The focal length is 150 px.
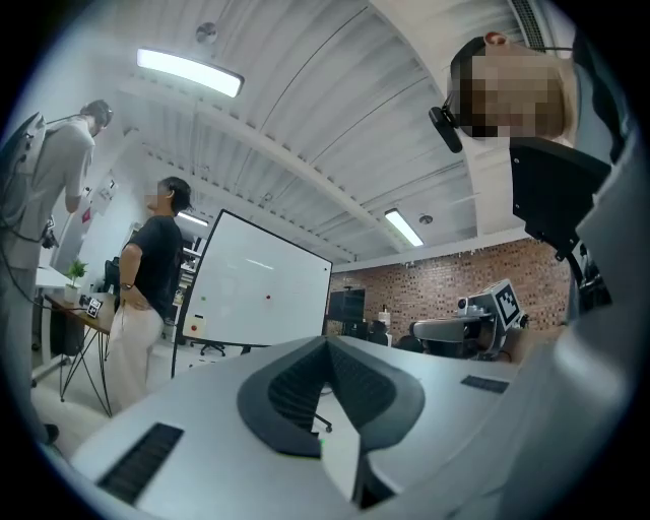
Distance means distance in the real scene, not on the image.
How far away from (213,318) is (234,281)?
1.390ft

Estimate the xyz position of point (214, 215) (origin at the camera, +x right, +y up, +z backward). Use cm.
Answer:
(-453.3, 161.3, -529.0)

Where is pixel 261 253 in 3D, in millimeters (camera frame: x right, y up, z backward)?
(-786, 28, -1753)

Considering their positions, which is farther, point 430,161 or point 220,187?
point 220,187

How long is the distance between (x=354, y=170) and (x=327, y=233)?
2932mm

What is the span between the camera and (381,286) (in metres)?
5.558

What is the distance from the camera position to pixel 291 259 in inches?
81.35

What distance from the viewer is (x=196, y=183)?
333.9 centimetres

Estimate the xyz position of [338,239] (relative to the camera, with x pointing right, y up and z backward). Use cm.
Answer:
(45.4, 65.5, -600.7)

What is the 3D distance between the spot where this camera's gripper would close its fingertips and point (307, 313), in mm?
2139

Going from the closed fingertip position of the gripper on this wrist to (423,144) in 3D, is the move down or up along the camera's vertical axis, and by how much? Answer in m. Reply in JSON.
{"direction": "up", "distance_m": 2.020}

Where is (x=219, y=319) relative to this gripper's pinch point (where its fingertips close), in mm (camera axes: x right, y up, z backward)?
(-1070, -579, -1166)

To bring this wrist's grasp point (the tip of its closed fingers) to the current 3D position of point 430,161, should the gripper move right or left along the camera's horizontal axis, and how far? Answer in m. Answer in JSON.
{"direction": "right", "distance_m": 1.980}

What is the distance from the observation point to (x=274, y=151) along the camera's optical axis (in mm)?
2417

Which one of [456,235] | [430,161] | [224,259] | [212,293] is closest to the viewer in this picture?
[212,293]

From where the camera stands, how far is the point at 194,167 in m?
2.987

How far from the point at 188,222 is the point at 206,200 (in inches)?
72.54

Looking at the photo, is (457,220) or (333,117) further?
(457,220)

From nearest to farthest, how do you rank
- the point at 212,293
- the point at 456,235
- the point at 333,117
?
the point at 212,293, the point at 333,117, the point at 456,235

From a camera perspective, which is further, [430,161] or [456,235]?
[456,235]

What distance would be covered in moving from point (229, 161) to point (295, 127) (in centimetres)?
191.6

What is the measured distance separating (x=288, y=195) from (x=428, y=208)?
376.9cm

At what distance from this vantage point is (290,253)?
2.068 metres

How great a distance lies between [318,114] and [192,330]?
321.2cm

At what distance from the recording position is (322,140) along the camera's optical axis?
7.834 feet

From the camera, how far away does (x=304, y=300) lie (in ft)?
6.845

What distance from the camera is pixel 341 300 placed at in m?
5.295
